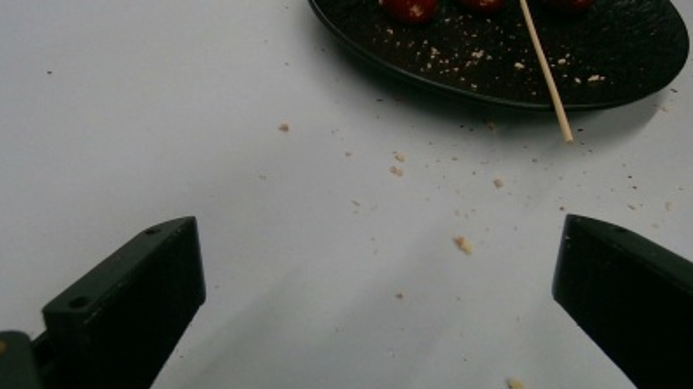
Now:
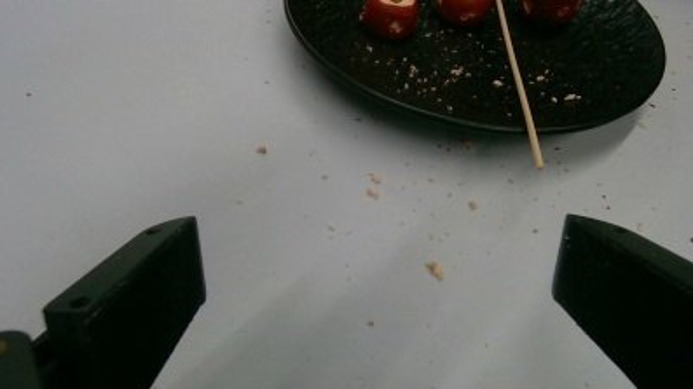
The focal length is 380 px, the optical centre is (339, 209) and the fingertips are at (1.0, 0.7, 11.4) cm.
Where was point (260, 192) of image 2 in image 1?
[284, 168]
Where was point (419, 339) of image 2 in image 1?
[449, 311]
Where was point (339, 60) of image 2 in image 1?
[361, 39]
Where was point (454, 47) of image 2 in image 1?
[474, 32]
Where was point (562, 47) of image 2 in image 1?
[582, 33]
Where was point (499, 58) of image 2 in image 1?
[519, 43]
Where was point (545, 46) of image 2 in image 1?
[564, 31]
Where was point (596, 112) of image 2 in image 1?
[621, 91]
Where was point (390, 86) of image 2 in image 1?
[413, 65]
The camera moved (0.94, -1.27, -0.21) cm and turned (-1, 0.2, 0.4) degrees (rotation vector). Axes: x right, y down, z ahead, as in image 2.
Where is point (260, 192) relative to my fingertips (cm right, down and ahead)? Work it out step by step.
Same point in image 1: (284, 168)
Lens distortion: small
Corrected for the turn = (284, 168) rotated by (1, -0.2, -0.4) degrees = (282, 162)
Shift in y = 162 - 192 = -30 px
Pixels from centre = 162 - 209 = -47 px
Depth = (focal length * move down - pixels from centre * move ahead) / shift = (380 * (-1.27) - (-47) * (-0.21)) / (-30) = (-482.6 - 9.87) / (-30) = -492.47 / (-30) = 16.4 cm
Right of the camera = (x - centre x) * depth / focal length = (260 - 339) * 16.4 / 380 = -3.4 cm
Down from the camera = (y - centre y) * depth / focal length = (192 - 209) * 16.4 / 380 = -0.7 cm
From the fingertips = (right, down, depth) - fingertips = (-3.4, -0.7, 16.4) - (1.0, 0.7, 11.4) = (-4.4, -1.4, 5.0) cm
Between the fingers? no
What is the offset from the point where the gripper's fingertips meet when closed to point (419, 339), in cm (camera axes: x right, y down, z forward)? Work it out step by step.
Same point in image 1: (449, 311)
Lens distortion: small
Corrected for the turn = (449, 311) rotated by (1, -0.2, -0.4) degrees = (448, 303)
Shift in y = 303 - 339 = -36 px
Pixels from centre = 303 - 209 = 94 px
Depth = (focal length * move down - pixels from centre * move ahead) / shift = (380 * (-1.27) - 94 * (-0.21)) / (-36) = (-482.6 - (-19.74)) / (-36) = -462.86 / (-36) = 12.9 cm
Right of the camera = (x - centre x) * depth / focal length = (419 - 339) * 12.9 / 380 = 2.7 cm
Down from the camera = (y - centre y) * depth / focal length = (339 - 209) * 12.9 / 380 = 4.4 cm
From the fingertips = (right, down, depth) - fingertips = (2.7, 4.4, 12.9) - (1.0, 0.7, 11.4) = (1.7, 3.7, 1.5) cm
Between the fingers? no
